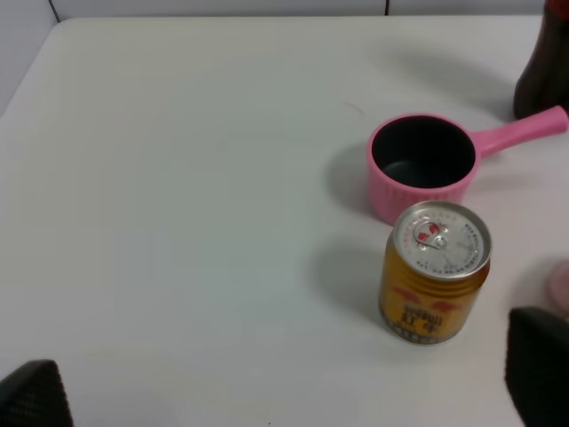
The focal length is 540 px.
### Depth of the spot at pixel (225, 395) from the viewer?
About 14.9 inches from the camera.

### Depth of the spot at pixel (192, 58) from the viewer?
About 24.9 inches from the camera.

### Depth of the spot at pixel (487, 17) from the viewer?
About 25.6 inches from the camera.

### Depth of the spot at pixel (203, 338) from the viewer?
About 16.0 inches from the camera.

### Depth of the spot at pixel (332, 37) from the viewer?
About 25.3 inches from the camera.

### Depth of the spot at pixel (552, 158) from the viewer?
About 19.6 inches from the camera.

